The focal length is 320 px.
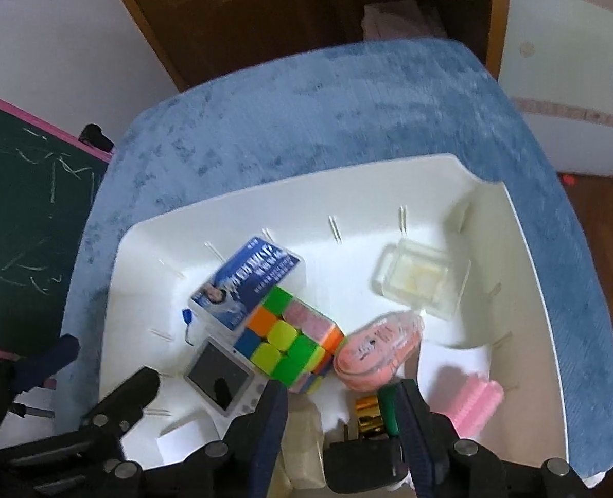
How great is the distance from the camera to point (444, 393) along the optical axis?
177mm

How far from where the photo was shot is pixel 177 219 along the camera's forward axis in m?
0.245

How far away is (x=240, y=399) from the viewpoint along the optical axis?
21.1 centimetres

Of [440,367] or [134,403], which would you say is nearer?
[134,403]

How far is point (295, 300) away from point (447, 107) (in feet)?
0.988

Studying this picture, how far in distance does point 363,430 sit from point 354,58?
0.497 metres

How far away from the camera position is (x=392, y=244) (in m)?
0.262

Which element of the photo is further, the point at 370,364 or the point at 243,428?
the point at 370,364

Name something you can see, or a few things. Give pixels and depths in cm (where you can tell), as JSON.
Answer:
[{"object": "clear box", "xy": [417, 272]}, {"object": "colour cube", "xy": [294, 344], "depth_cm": 19.2}, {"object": "black clip", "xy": [363, 465], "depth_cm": 15.7}, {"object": "pink round case", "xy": [379, 349], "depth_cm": 19.8}, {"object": "blue-labelled box", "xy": [247, 282], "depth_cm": 23.3}, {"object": "blue cloth", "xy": [337, 112], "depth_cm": 37.1}]

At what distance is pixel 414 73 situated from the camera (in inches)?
15.11

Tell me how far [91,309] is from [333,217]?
32.6cm

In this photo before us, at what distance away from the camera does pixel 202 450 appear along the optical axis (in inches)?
2.72

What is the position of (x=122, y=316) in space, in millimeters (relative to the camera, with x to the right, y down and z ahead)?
(-154, 48, 228)

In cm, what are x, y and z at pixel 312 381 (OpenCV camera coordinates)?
(0.3, 9.1, 20.5)

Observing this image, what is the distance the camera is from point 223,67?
1.286m

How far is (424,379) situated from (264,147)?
308 mm

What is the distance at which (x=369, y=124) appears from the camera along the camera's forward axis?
1.137ft

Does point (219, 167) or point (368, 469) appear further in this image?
point (219, 167)
